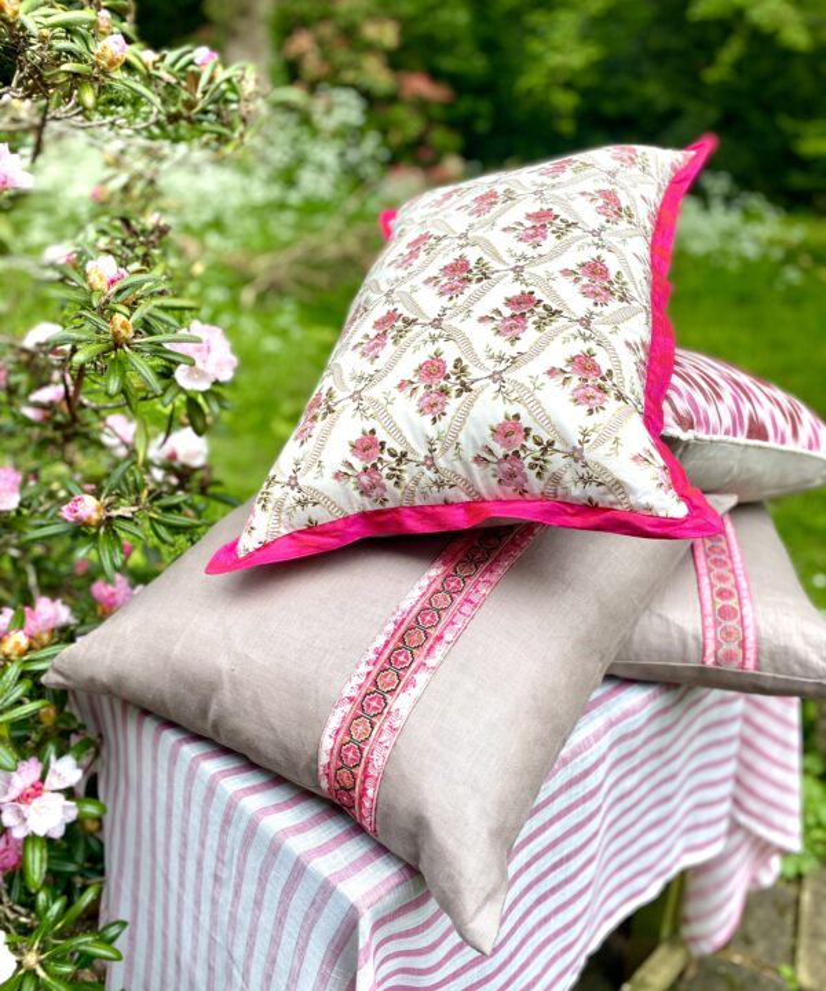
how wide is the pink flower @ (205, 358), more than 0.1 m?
No
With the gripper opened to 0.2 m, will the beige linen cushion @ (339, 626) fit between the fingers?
No
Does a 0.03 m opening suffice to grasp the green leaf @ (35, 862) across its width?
Yes
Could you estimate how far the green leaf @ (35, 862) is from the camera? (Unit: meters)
1.242 m
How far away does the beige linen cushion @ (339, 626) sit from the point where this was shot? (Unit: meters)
1.187 m
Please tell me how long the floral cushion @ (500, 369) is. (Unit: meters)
0.530 m
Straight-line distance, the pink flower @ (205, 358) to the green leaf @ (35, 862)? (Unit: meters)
0.456 m
